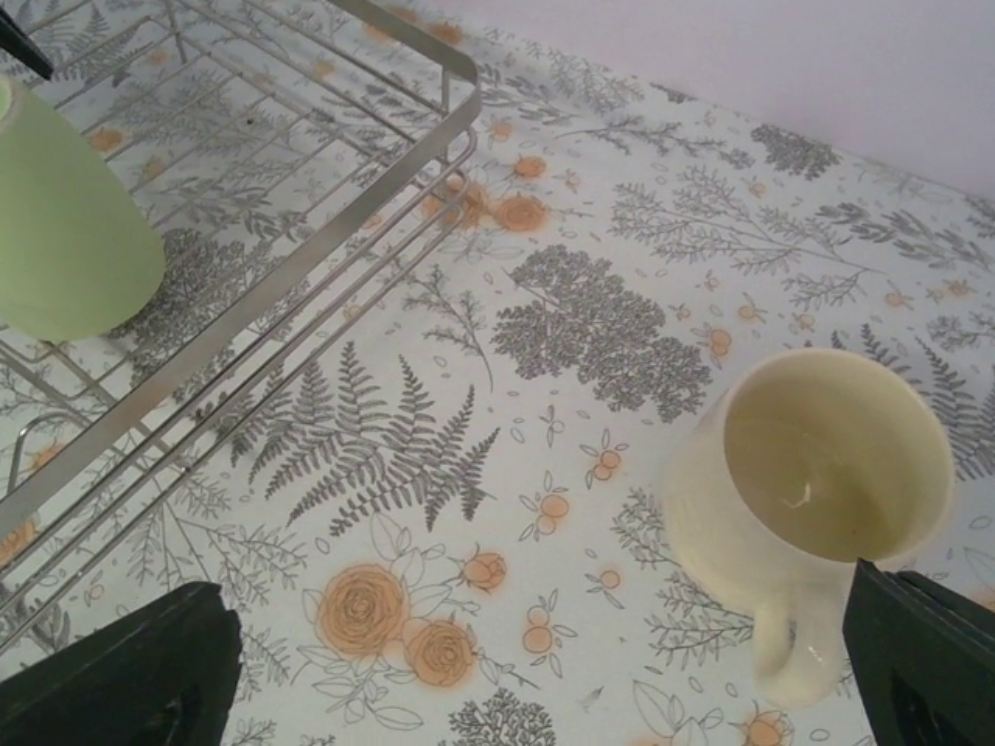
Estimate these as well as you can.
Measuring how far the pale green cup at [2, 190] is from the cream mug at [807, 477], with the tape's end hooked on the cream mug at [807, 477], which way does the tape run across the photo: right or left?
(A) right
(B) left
(B) left

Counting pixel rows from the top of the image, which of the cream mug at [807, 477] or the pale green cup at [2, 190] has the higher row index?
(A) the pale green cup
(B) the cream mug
(B) the cream mug

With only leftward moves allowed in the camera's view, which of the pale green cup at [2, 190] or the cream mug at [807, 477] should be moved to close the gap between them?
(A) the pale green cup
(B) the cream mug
(B) the cream mug

